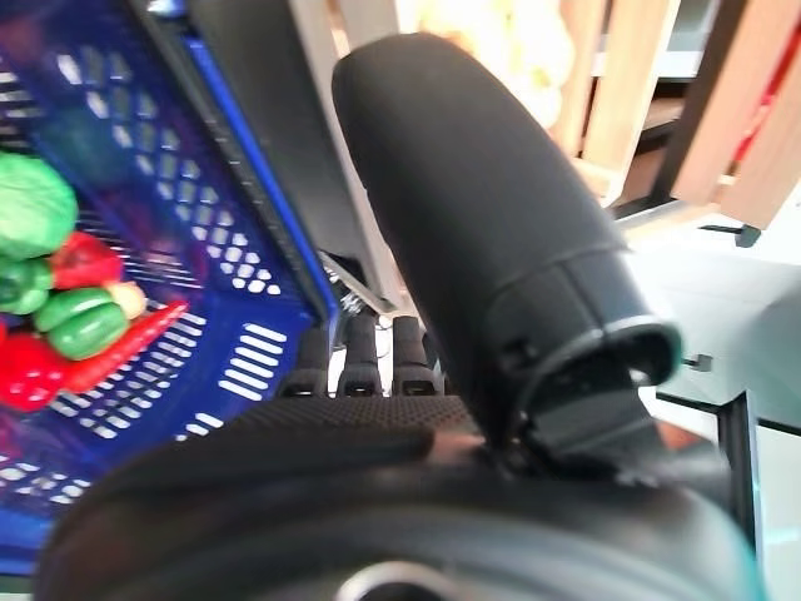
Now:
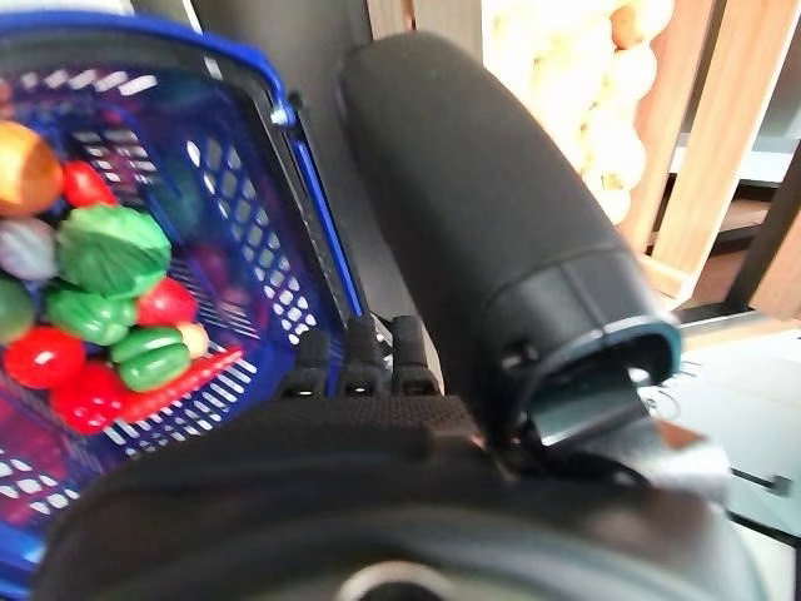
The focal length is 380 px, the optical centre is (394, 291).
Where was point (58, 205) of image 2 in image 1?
out of view
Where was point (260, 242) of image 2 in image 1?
[176, 173]
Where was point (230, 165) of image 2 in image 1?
[119, 78]
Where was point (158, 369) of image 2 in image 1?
[93, 334]
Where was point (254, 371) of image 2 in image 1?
[203, 322]
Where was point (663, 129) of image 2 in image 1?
[586, 20]
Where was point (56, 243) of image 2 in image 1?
out of view
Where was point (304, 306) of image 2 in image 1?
[242, 243]
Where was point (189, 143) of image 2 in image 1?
[61, 56]
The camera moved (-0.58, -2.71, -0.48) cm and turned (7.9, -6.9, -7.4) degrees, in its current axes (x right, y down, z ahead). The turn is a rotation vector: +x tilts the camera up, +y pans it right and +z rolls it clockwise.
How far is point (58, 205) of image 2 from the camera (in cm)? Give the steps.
Same point in image 1: out of view, so can't triangulate
Depth ≈ 39.4 cm
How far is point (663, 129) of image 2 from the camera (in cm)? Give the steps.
Same point in image 1: (586, 20)
Lens distortion: small
Corrected for the turn = (586, 20) rotated by (-7.9, 6.9, 7.4) degrees = (659, 105)
Shift in y = 105 - 129 = -24 px
Pixels from centre = 105 - 291 = -186 px
Depth = (focal length × move down - pixels from centre × move ahead) / shift = (380 × (-2.71) - (-186) × (-0.48)) / (-24) = (-1029.8 - 89.28) / (-24) = -1119.08 / (-24) = 46.6 cm
